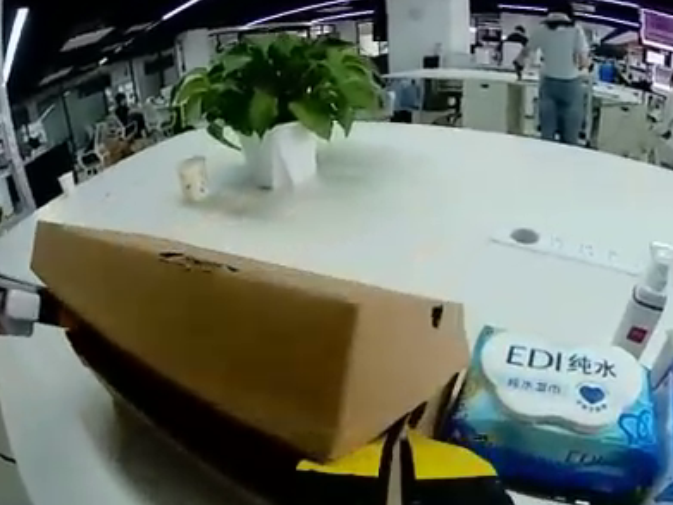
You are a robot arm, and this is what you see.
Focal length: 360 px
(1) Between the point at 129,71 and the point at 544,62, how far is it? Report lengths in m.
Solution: 6.14 m
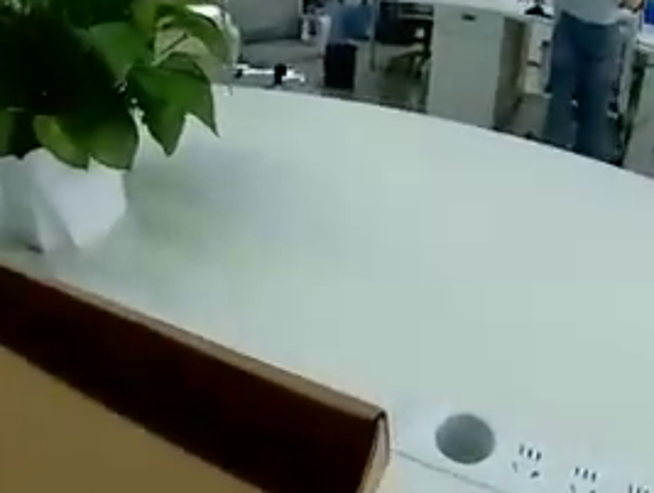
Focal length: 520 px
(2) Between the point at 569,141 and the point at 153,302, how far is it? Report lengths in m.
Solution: 2.52 m
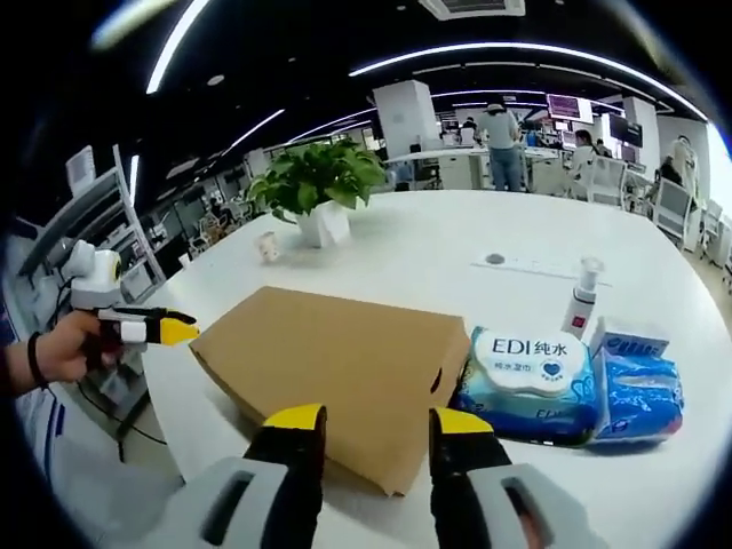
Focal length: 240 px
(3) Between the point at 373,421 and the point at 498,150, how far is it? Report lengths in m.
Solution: 2.79 m
